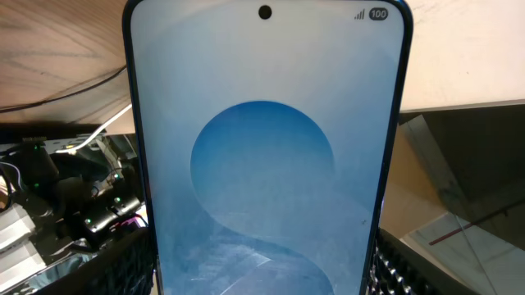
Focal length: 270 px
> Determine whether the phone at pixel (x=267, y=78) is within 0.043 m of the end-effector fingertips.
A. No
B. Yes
A. No
